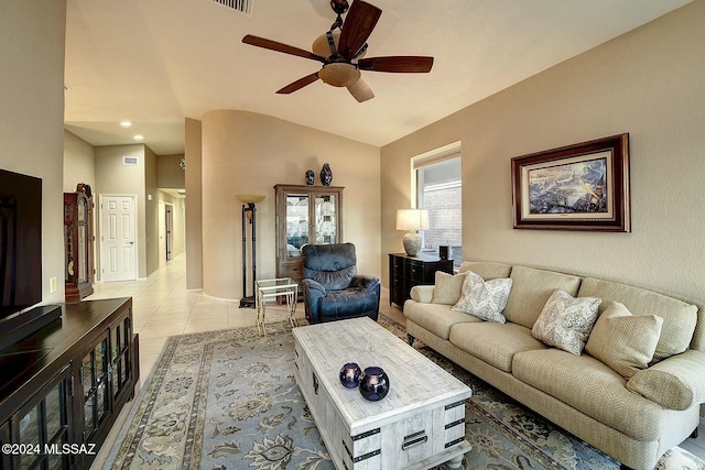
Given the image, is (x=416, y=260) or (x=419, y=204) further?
(x=419, y=204)

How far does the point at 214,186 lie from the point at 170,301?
82.5 inches

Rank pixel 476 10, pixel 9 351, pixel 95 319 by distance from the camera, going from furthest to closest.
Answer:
1. pixel 476 10
2. pixel 95 319
3. pixel 9 351

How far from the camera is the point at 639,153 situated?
7.26 feet

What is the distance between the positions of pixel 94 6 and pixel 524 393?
4585 millimetres

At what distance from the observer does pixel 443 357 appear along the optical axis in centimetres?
294

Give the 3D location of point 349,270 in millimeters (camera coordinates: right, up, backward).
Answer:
(-39, -500, -4293)

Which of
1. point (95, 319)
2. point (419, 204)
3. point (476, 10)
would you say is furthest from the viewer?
point (419, 204)

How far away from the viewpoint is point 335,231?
5.37 meters

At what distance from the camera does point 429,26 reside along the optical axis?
2.43 meters

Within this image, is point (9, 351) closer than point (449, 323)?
Yes

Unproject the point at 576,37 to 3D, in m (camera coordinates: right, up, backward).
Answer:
(1.73, 1.52, -2.34)

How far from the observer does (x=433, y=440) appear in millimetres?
1575

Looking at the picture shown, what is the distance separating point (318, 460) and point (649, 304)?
2265 mm

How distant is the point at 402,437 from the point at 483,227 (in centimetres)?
265

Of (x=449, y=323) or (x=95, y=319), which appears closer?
(x=95, y=319)

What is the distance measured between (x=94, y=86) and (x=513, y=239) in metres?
5.73

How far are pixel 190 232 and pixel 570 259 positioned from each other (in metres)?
6.01

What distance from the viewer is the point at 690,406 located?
1377mm

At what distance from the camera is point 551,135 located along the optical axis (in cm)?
277

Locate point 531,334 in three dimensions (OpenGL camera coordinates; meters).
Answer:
(1.40, -0.78, -2.37)

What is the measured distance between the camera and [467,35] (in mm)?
2453

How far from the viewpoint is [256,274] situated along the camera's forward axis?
16.8 ft
